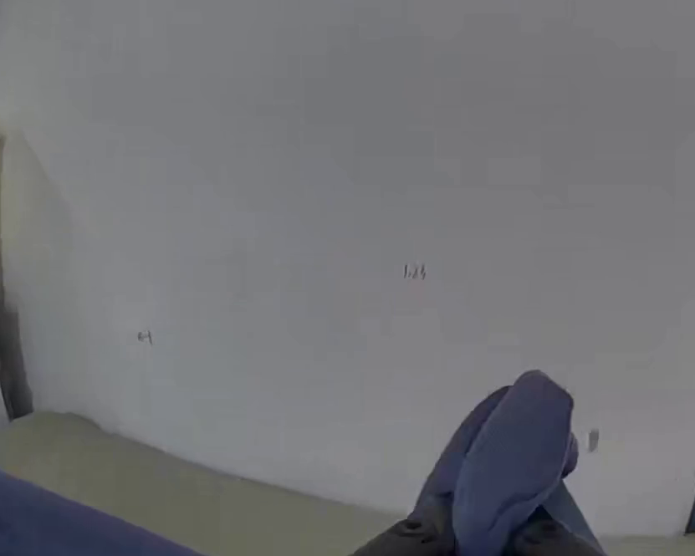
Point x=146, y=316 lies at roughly 1.05 m from the camera.
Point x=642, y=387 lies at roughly 0.68 m from the camera.
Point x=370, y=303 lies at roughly 0.84 m from the camera.
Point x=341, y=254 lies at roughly 0.85 m from the camera.
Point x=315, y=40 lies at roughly 0.82 m from the camera.
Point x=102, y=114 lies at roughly 1.05 m from the camera.
